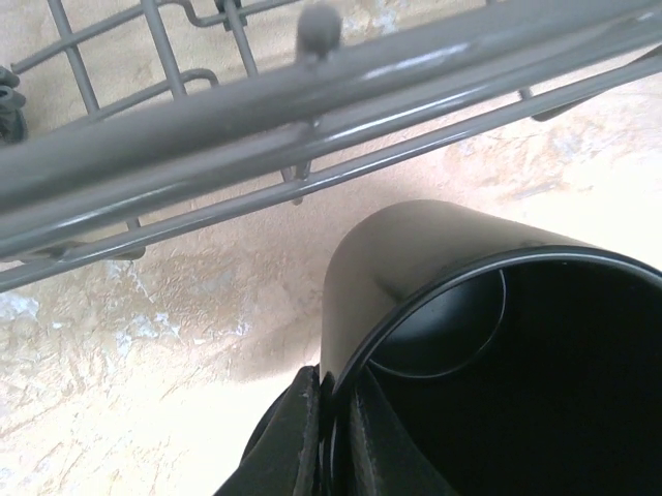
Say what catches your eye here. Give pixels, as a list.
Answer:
- top rail (311,93)

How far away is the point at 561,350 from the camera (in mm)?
133

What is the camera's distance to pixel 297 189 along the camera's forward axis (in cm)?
9.9

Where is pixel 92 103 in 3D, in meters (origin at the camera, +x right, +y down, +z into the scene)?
(-0.108, -0.066, 0.185)

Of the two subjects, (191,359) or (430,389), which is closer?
(430,389)

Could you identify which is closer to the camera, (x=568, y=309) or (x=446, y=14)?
(x=568, y=309)

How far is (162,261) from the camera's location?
0.618 ft

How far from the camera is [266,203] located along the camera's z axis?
9.8 centimetres

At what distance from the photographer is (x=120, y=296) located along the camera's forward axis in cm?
18.6

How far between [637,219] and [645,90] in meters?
0.069

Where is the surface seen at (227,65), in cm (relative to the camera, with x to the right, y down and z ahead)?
(-4.9, -8.8, 19.5)

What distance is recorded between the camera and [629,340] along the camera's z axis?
0.106m

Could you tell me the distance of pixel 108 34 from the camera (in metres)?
0.189

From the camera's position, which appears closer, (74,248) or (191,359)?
(74,248)

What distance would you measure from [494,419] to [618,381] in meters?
0.043

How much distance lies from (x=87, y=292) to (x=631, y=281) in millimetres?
204

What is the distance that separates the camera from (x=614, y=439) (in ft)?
0.356

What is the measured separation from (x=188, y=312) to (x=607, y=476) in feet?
0.539
